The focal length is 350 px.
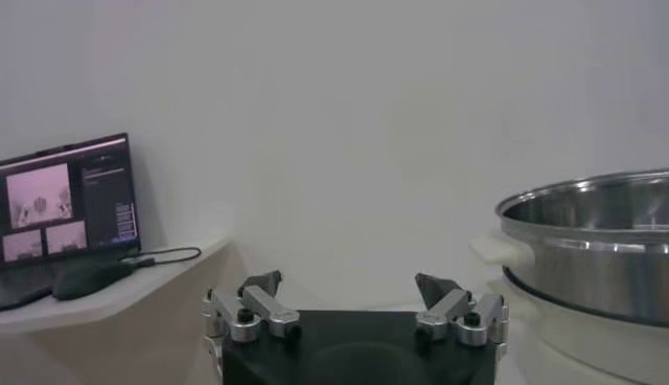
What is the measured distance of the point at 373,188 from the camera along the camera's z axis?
2.248 feet

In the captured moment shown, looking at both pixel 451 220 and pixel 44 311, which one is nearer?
pixel 44 311

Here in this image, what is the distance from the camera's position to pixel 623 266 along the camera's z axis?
0.268 metres

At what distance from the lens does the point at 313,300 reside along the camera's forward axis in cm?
72.4

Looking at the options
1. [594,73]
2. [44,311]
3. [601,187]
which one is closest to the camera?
[44,311]

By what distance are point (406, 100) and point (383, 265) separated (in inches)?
12.88

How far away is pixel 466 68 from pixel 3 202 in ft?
3.315

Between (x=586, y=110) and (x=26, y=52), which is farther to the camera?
(x=26, y=52)

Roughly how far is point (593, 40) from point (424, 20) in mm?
293

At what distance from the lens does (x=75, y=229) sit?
0.719 m

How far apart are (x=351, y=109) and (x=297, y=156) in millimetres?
143

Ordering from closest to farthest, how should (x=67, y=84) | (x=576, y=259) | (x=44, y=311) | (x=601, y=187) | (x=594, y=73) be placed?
(x=576, y=259) → (x=44, y=311) → (x=601, y=187) → (x=594, y=73) → (x=67, y=84)

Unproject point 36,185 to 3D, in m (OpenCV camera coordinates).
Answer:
(-0.650, -0.018, 0.737)

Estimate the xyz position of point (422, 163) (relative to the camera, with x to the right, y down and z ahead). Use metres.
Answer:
(0.168, -0.059, 0.667)

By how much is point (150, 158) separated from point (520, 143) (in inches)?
29.52

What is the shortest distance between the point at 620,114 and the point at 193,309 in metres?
0.911

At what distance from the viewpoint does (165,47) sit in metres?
0.708

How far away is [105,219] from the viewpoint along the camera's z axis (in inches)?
28.03

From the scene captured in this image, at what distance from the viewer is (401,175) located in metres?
0.675

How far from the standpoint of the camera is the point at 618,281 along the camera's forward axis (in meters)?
0.274

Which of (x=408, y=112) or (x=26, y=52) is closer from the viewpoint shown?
(x=408, y=112)

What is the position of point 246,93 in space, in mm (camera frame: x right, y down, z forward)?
(-183, -203, 697)

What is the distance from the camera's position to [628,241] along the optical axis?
0.264 m
